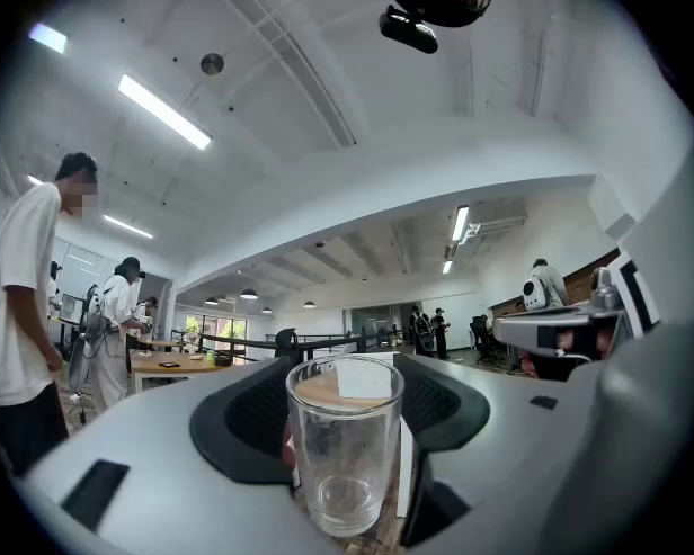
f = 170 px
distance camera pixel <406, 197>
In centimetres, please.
It's about 144.6 cm away.
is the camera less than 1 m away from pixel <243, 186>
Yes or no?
No.
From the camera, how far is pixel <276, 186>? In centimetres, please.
Pixel <276, 186> sits about 247.4 cm away.
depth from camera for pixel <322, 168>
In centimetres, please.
Estimated at 209.6 cm.
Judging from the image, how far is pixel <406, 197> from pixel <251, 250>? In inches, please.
That's roughly 83.2 in.
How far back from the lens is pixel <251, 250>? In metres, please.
Estimated at 2.240 m.
